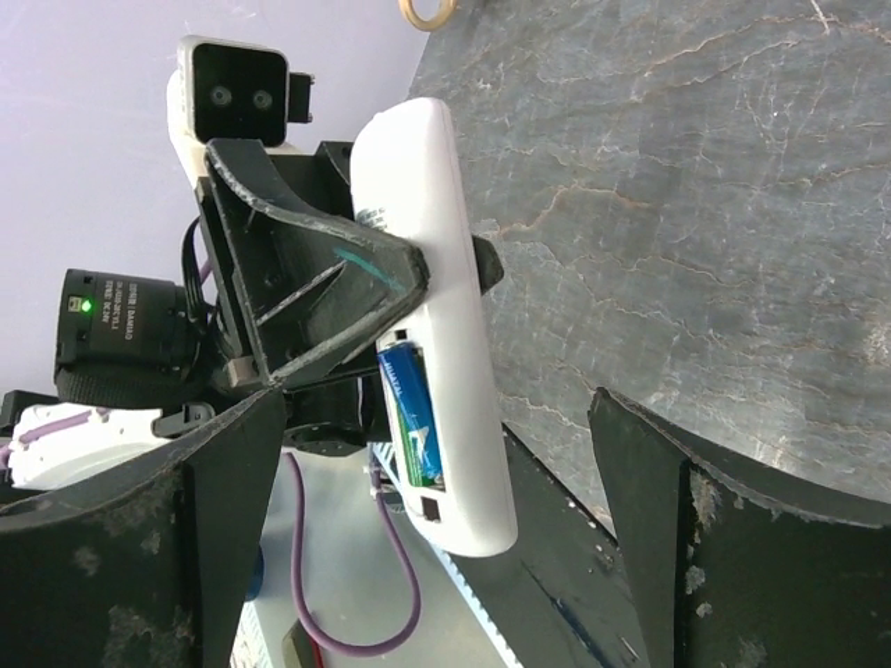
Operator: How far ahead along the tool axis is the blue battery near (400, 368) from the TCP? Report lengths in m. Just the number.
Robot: 0.016
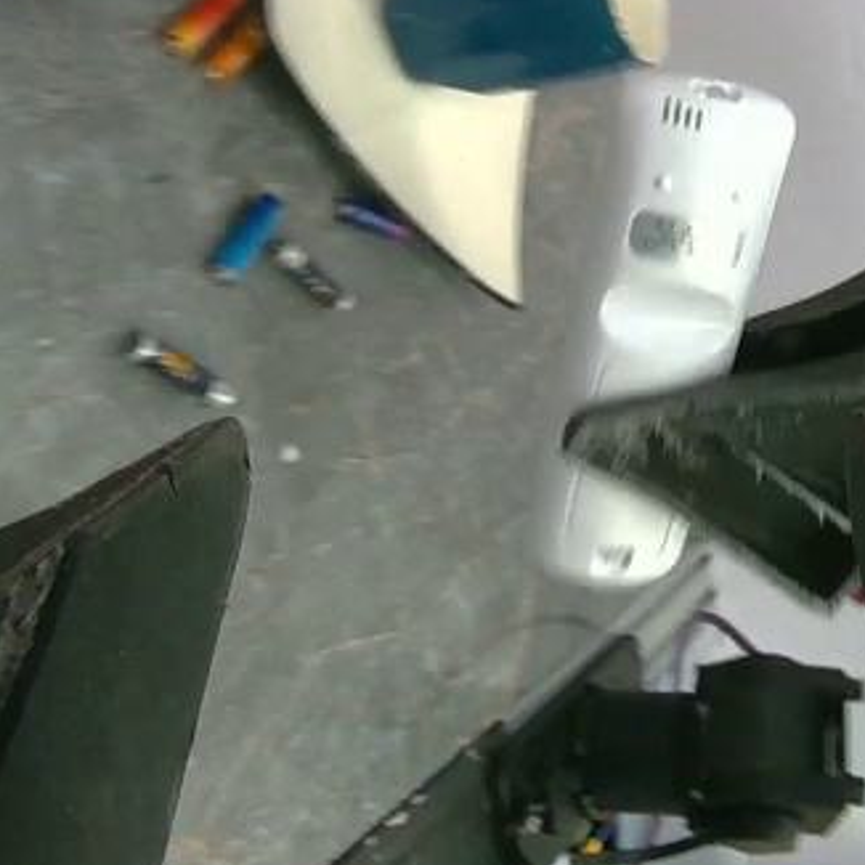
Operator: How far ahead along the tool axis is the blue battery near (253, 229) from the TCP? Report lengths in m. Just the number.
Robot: 0.180
